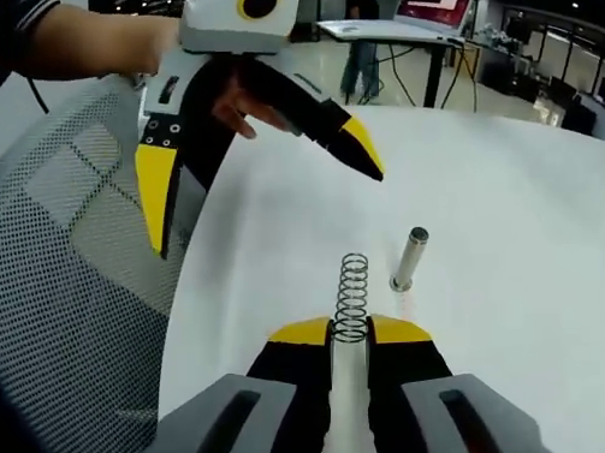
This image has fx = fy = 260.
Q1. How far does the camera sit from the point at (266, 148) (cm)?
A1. 33.1 cm

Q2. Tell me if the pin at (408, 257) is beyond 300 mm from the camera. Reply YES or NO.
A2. NO

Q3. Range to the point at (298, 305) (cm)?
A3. 17.6 cm

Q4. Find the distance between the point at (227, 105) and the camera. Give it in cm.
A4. 20.1 cm

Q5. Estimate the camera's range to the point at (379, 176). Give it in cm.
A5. 17.6 cm

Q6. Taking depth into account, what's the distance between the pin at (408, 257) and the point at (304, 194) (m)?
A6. 0.137 m

